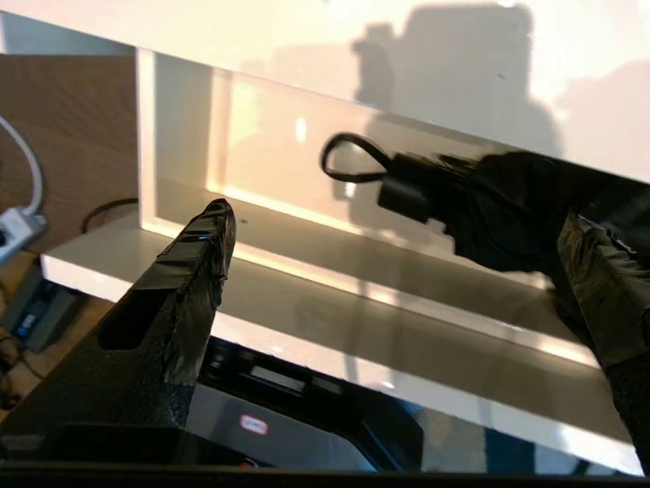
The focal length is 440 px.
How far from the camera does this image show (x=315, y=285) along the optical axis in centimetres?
27.9

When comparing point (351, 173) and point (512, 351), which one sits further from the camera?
point (351, 173)

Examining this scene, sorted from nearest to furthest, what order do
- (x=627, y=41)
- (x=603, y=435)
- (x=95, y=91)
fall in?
(x=627, y=41), (x=603, y=435), (x=95, y=91)

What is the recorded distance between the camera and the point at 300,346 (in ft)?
0.760

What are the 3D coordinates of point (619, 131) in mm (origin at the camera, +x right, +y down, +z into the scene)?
(112, -43, 157)

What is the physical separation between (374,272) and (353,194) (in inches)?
2.56

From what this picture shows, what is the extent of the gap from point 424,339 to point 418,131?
138 millimetres

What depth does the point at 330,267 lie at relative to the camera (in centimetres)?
28.1

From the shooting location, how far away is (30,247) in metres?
0.836

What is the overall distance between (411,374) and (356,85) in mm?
141

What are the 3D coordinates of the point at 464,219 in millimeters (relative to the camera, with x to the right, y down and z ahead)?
(91, -16, 275)

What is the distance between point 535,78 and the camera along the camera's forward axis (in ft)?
0.520

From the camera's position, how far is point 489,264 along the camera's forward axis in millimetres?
286

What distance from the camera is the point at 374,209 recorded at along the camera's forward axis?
316 millimetres

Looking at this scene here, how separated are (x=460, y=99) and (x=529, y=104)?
0.026m

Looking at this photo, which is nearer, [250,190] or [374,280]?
[374,280]

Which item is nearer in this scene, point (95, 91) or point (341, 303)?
point (341, 303)

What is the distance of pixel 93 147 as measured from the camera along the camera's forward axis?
28.68 inches

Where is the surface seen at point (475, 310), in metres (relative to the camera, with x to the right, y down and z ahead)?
(0.092, 0.041, 0.259)

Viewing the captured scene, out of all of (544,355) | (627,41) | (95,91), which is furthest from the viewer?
(95,91)

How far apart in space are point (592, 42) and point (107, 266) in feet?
0.869

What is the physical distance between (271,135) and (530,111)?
19.9 cm

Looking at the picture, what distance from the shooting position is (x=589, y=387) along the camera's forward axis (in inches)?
8.88
